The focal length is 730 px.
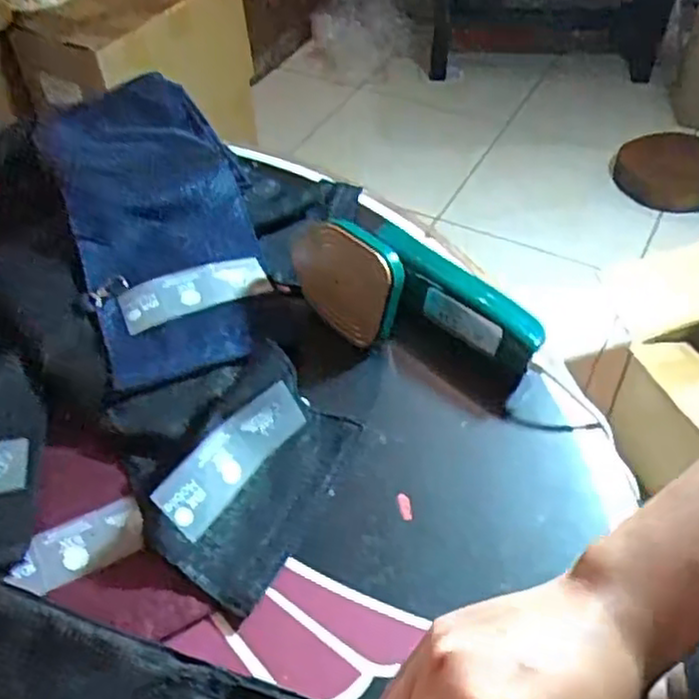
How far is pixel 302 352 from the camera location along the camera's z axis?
536mm

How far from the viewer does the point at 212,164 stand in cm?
61.2

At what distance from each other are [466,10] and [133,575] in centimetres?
207.5

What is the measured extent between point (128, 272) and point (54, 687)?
29.2cm

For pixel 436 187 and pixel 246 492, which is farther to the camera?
pixel 436 187

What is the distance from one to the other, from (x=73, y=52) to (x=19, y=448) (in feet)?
3.110

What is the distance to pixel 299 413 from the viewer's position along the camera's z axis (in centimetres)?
48.9

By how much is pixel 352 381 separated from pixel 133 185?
0.239m

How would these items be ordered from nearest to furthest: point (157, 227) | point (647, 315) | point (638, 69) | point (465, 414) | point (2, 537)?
1. point (2, 537)
2. point (465, 414)
3. point (157, 227)
4. point (647, 315)
5. point (638, 69)

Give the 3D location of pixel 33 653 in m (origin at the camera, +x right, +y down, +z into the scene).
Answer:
(-0.173, 0.166, 0.402)

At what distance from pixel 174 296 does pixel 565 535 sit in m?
0.317

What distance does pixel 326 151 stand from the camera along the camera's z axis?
6.341ft

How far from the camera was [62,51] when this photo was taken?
3.936ft

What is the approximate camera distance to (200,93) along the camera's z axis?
1.741 m

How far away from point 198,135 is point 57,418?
0.913 feet

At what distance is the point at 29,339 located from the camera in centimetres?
52.4

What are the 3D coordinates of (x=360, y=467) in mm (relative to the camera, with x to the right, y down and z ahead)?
(7, 77, 478)

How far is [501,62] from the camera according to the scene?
201.1 centimetres

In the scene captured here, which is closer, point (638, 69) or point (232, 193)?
point (232, 193)

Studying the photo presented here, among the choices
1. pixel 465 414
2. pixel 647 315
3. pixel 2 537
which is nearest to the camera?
pixel 2 537

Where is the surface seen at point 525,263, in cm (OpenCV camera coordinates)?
(34.0, -16.6, 141.7)

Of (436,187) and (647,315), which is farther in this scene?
(436,187)

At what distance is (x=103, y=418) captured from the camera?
1.621ft
